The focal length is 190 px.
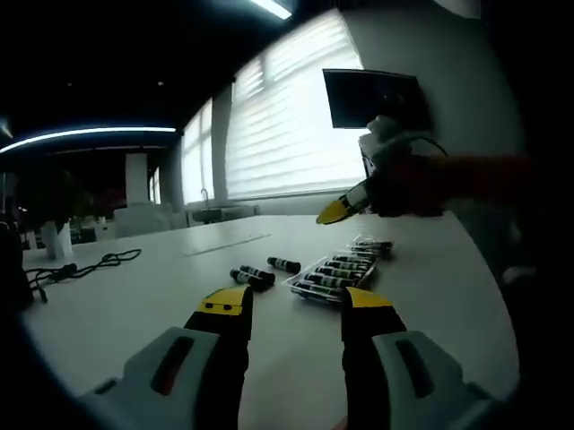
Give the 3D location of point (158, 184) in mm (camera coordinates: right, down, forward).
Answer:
(-3861, -878, 4419)

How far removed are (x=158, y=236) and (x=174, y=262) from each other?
546 millimetres

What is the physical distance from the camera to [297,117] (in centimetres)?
139.9

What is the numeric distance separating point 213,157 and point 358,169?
1992mm

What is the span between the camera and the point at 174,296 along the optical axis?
237mm

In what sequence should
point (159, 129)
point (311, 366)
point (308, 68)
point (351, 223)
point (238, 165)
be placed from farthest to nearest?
point (159, 129) > point (238, 165) > point (308, 68) > point (351, 223) > point (311, 366)

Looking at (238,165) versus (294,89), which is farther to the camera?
(238,165)

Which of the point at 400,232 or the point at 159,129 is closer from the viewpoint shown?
the point at 400,232

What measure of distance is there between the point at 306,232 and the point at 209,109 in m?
2.744

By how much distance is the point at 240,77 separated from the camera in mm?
1792

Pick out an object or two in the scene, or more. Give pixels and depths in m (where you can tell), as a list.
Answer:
- cable [70, 270]
- white table [134, 313]
- box [339, 273]: 0.223 m

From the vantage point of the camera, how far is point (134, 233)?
1.132 m

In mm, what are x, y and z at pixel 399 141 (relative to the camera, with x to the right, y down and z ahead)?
(157, -106, 231)

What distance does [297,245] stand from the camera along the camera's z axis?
469 mm

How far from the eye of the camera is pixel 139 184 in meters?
3.731

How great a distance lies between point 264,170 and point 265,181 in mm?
105

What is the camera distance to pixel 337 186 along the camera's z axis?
1.294 meters

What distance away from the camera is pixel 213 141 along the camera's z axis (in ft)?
7.712
